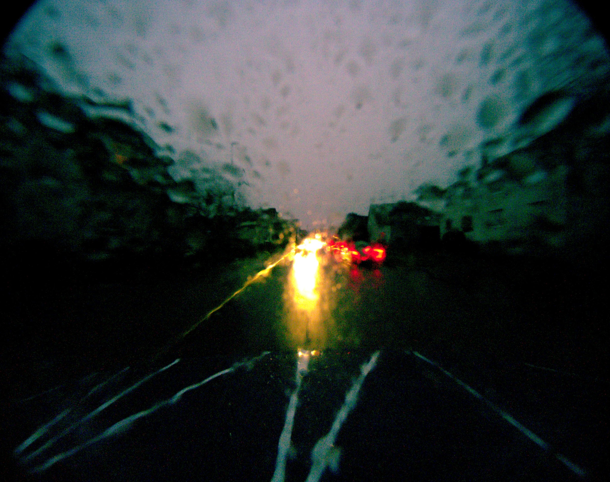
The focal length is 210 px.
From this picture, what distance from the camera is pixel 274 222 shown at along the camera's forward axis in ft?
181

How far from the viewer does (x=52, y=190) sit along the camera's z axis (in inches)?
299

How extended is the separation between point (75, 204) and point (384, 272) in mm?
13706

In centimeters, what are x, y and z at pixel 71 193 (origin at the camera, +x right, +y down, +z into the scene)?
(-885, -187, 807)

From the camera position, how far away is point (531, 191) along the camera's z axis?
47.3ft

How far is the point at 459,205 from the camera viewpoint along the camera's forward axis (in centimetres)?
2303

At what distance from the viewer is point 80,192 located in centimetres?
844

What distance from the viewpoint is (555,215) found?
12.8 meters

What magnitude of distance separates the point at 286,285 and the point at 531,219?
17692mm

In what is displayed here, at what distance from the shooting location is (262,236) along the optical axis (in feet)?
171

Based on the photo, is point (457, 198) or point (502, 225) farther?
point (457, 198)

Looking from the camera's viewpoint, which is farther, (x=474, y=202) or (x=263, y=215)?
(x=263, y=215)

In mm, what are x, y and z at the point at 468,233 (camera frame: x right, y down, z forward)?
(16358, -1002, 21566)

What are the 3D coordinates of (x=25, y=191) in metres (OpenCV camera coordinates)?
(-10.04, -1.85, 7.65)

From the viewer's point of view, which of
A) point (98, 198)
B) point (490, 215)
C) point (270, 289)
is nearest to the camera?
point (270, 289)

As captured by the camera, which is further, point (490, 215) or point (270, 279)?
point (490, 215)

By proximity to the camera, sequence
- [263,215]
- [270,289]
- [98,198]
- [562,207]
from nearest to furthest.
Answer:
[270,289]
[98,198]
[562,207]
[263,215]

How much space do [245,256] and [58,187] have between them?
12.6 metres

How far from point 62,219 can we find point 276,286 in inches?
320

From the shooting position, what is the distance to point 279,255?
23.2m

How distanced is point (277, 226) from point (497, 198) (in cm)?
4761

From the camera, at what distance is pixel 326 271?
1173cm

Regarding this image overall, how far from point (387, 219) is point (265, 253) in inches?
938
